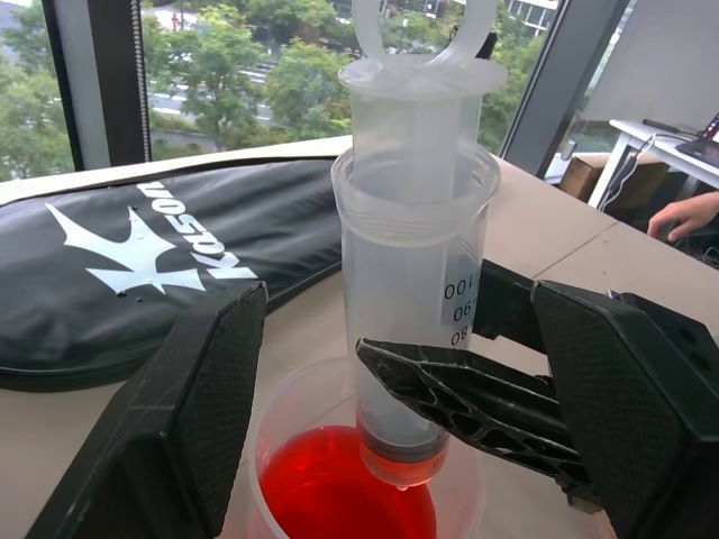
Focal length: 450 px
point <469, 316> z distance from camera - 141 millimetres
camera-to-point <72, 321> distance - 279 millimetres
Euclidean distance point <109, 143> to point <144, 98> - 84 millimetres
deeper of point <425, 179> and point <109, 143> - point <109, 143>
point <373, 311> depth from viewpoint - 135 millimetres
